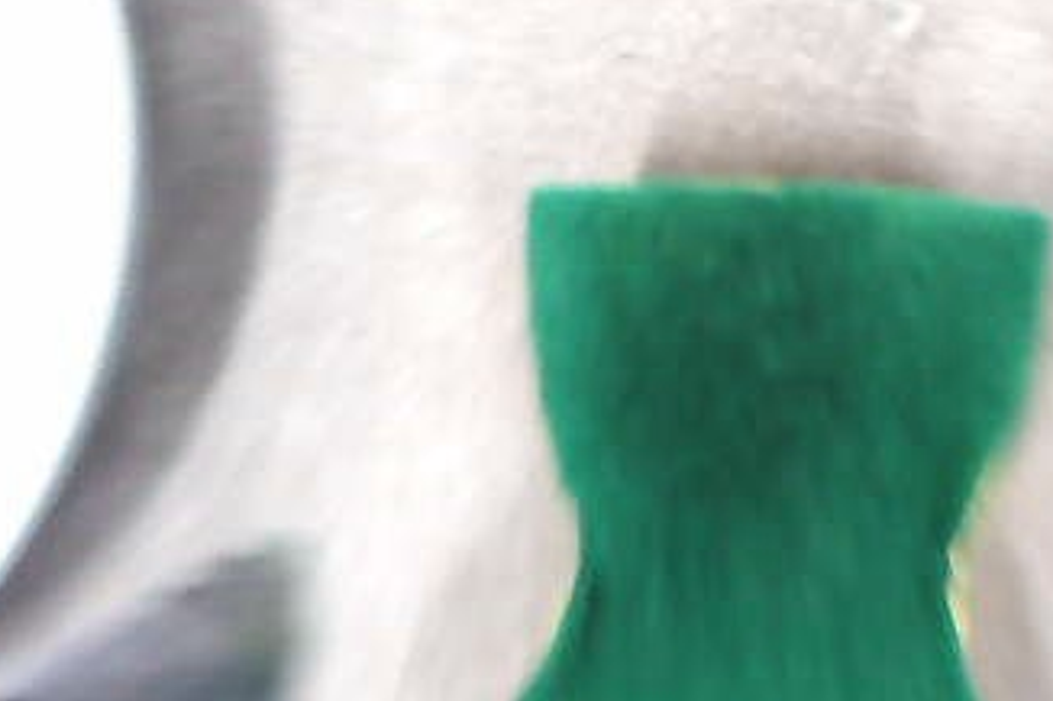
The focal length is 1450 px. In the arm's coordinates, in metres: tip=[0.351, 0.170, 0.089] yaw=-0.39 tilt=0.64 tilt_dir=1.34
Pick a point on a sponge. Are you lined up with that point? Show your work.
Sponge: at (773, 599)
Going straight down, the gripper lands at: (743, 593)
Offset right in the image ≈ 0.004 m
Offset up in the image ≈ -0.001 m
Image right, in the arm's axes = (cos(yaw), sin(yaw)) = (cos(-0.39), sin(-0.39)) = (0.925, -0.380)
Image up, in the arm's axes = (-sin(yaw), cos(yaw)) = (0.380, 0.925)
Move = offset right * image right + offset up * image up = 0.004 * (0.925, -0.380) + (-0.001) * (0.380, 0.925) = (0.003, -0.002) m
New position = tip + move = (0.351, 0.170) + (0.003, -0.002) = (0.354, 0.168) m
Length of the move = sqrt(0.003^2 + (-0.002)^2) = 0.004 m
Lined up (within 0.02 m)? 0.004 < 0.02, so yes
